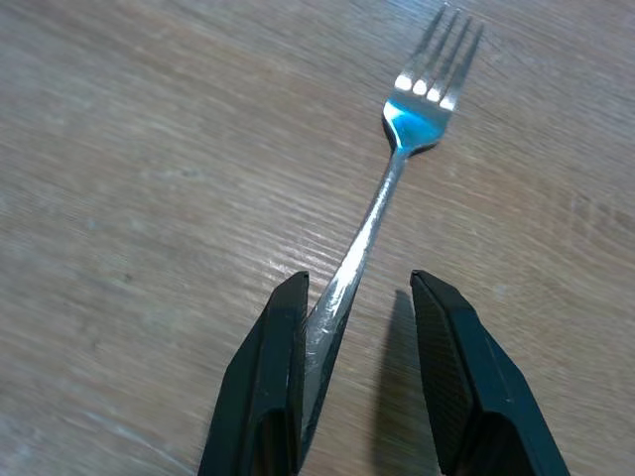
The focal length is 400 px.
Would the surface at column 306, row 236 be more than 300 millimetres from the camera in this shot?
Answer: no
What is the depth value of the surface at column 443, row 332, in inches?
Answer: 3.2 inches
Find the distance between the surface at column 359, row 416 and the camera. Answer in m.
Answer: 0.097 metres
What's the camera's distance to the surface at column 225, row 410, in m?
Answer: 0.065 metres
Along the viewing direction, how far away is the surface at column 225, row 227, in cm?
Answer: 10.8 centimetres
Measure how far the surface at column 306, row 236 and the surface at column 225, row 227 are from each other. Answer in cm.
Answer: 2.2 centimetres
